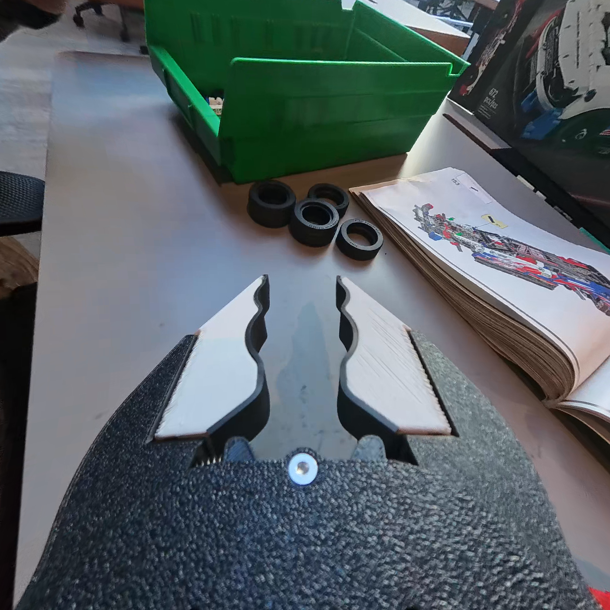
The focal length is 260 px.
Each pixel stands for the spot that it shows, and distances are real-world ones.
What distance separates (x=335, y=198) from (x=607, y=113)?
406mm

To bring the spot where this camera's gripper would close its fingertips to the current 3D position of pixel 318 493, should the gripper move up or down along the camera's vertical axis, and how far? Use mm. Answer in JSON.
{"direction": "down", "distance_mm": 50}

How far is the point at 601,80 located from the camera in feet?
1.13

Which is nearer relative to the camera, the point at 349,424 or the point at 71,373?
the point at 349,424

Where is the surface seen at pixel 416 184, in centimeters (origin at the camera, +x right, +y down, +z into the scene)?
(13.4, -14.4, 30.6)

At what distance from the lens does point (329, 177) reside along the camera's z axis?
0.30m

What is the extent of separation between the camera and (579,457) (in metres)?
0.18

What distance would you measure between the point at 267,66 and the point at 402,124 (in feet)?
0.65

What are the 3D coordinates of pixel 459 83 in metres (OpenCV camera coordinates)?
(0.302, -0.434, 0.501)

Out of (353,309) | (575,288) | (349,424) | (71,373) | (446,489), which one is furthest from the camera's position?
(575,288)

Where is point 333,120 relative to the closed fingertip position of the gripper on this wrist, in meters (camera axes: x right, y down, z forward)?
(0.028, -0.169, 0.102)

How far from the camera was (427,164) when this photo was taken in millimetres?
363

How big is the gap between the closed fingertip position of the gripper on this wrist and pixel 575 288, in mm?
240

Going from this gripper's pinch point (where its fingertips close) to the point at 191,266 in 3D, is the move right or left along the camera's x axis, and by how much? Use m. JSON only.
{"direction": "left", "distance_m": 0.090}

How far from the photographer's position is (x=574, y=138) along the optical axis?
14.84 inches

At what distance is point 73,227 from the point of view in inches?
7.94

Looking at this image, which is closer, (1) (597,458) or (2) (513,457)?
(2) (513,457)

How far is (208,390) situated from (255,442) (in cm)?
9.5

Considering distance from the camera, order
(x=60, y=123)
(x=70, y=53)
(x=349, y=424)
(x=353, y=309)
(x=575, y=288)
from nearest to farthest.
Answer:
(x=349, y=424) < (x=353, y=309) < (x=575, y=288) < (x=60, y=123) < (x=70, y=53)

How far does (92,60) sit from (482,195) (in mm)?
551

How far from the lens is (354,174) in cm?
31.7

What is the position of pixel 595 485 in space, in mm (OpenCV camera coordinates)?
(194, 120, 170)

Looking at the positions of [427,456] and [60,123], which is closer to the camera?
[427,456]

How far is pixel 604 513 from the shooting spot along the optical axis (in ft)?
0.53

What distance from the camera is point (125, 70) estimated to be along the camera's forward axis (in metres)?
0.35

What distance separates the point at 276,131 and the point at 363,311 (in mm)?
212

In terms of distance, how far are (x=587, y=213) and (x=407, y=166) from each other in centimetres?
27.7
